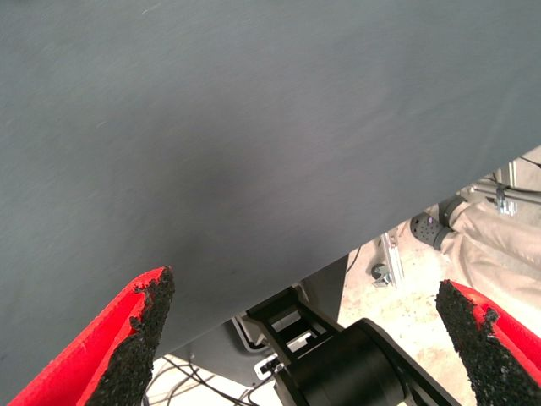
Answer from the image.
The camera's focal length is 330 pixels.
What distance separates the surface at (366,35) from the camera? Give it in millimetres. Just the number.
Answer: 178
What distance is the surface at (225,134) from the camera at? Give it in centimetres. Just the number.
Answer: 16.1
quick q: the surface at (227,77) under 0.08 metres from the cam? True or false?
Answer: False.
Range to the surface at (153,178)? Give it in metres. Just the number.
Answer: 0.153
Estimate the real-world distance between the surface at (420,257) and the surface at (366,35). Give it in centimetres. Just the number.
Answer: 136.9
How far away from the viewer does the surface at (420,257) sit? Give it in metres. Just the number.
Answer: 1.387
